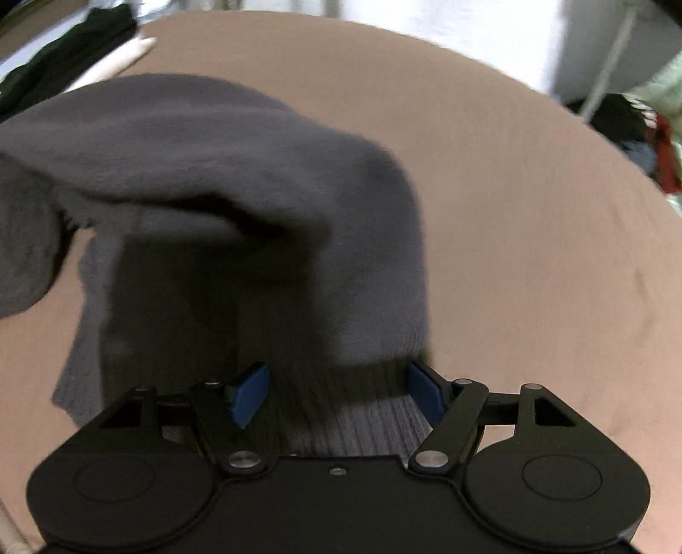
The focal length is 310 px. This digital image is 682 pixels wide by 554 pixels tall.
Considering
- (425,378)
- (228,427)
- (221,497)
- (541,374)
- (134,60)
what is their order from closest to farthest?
(221,497) → (228,427) → (425,378) → (541,374) → (134,60)

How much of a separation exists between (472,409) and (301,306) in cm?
9.2

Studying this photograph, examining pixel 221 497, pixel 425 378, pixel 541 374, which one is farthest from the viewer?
pixel 541 374

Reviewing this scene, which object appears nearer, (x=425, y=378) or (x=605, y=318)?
(x=425, y=378)

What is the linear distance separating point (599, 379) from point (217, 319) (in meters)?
0.266

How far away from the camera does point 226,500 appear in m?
0.046

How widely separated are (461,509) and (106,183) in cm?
20.7

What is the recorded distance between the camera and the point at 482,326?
0.622 feet

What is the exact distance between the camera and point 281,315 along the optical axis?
150 mm

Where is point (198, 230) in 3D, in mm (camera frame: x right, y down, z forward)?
(-69, -35, 149)

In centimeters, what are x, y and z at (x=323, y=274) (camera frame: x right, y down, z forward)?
(-0.6, -1.2, 15.1)

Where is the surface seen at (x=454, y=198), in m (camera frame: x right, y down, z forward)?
(0.087, -0.074, 0.216)

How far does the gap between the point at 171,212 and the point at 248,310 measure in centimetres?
6.7

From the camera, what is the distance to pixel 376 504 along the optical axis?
4.7 cm

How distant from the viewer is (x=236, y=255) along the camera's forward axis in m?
0.154

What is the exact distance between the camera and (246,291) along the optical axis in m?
0.153

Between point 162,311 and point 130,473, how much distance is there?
11.8cm

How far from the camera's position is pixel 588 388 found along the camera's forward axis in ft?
0.572

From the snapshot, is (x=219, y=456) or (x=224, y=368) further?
(x=224, y=368)

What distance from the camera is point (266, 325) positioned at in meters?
0.150

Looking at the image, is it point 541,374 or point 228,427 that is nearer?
point 228,427

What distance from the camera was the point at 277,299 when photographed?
15.1 centimetres

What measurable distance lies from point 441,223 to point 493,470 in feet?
0.607
